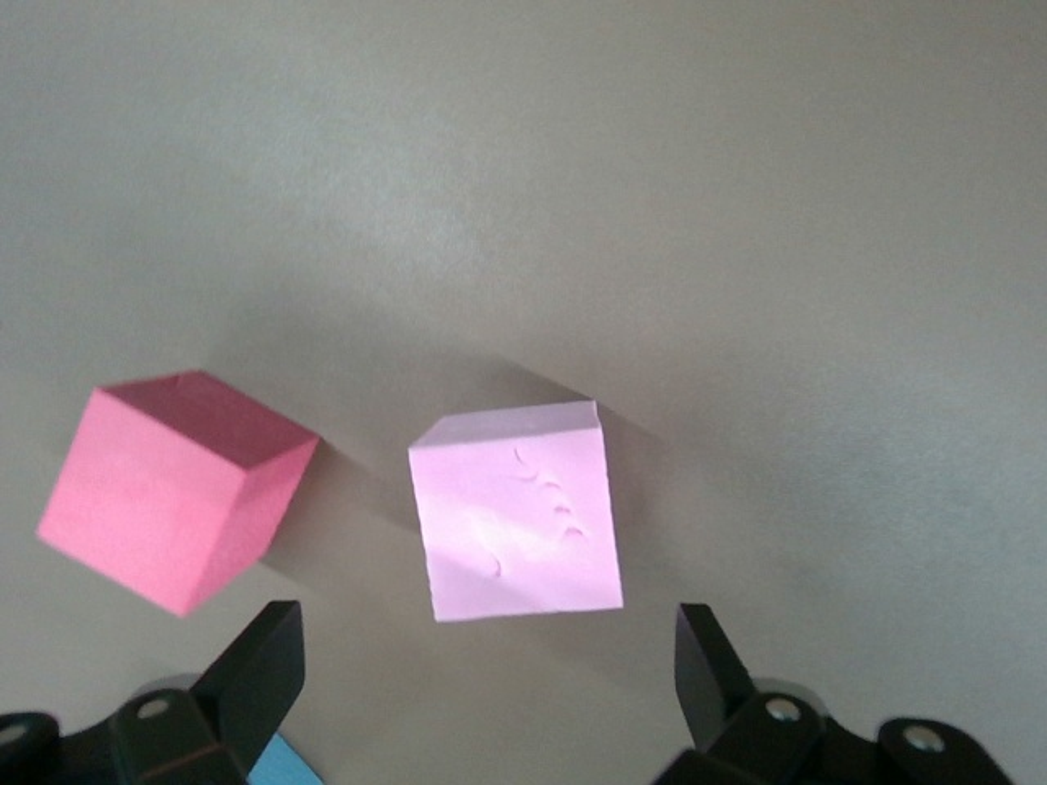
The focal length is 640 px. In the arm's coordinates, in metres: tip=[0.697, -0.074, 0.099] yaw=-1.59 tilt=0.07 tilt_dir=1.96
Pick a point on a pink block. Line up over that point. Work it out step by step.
Pink block: at (180, 475)
Where the gripper would land: (505, 574)
Error right in the picture ≈ -0.109 m
Error up in the picture ≈ 0.034 m
Picture right, in the arm's axes = (cos(yaw), sin(yaw)) = (cos(-1.59), sin(-1.59)) = (-0.019, -1.000)
Picture up, in the arm's axes = (-sin(yaw), cos(yaw)) = (1.000, -0.019)
Move = error right · picture right + error up · picture up = -0.109 · (-0.019, -1.000) + 0.034 · (1.000, -0.019) = (0.036, 0.108) m
Goal = tip + move = (0.697, -0.074) + (0.036, 0.108) = (0.733, 0.034) m
Distance to move = √(0.036² + 0.108²) = 0.114 m
Lined up already (within 0.02 m)? 0.114 ≥ 0.02, so no
